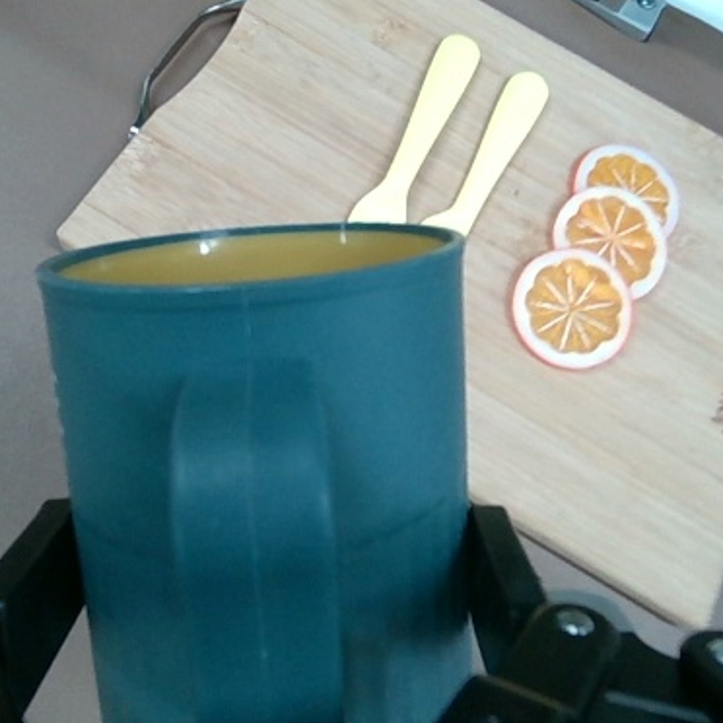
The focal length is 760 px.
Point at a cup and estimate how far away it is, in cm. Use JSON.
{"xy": [263, 379], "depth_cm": 10.0}
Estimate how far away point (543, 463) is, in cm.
33.0
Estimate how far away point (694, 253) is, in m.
0.377
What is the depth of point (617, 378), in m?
0.348
